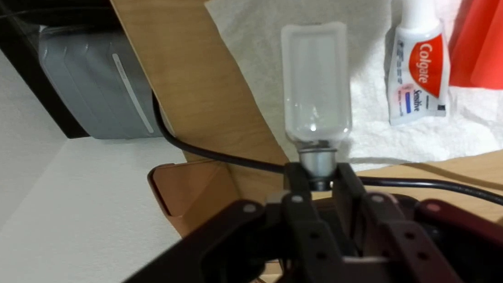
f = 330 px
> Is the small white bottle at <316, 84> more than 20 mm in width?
yes
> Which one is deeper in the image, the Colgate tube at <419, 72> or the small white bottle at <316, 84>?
Colgate tube
